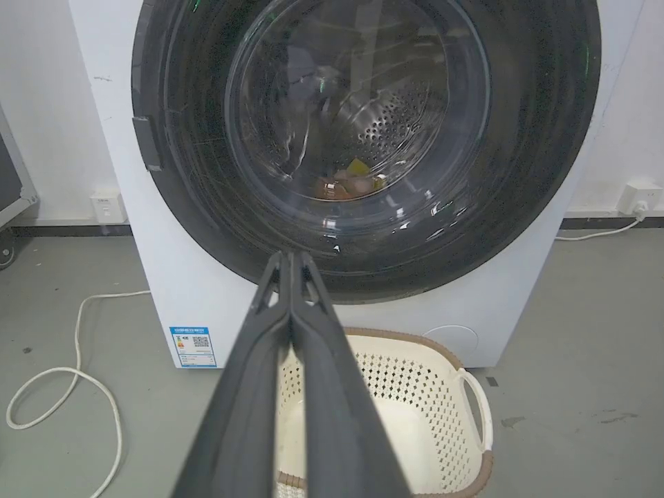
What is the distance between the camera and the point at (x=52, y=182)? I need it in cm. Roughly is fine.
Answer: 97 centimeters
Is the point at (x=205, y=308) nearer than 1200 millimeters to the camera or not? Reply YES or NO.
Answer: YES
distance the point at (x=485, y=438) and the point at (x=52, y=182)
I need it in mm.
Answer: 1275 millimeters
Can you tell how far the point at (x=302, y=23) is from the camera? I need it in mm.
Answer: 363 millimeters
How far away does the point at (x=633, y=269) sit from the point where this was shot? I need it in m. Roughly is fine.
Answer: 1.00 meters
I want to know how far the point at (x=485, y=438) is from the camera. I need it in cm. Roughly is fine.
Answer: 42 centimeters
